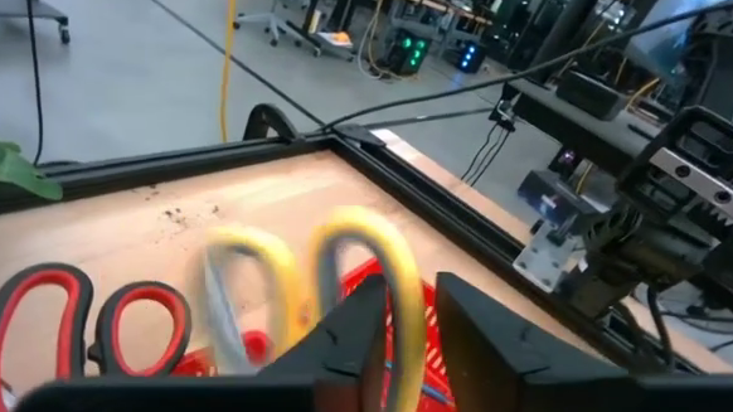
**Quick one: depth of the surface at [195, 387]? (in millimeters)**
34 mm

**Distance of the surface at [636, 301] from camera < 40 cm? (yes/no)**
No

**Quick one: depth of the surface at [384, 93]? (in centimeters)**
398.3 cm

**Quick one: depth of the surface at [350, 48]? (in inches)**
168.5 in

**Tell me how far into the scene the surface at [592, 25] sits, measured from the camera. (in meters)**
0.808 m

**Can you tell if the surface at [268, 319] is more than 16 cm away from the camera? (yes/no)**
Yes

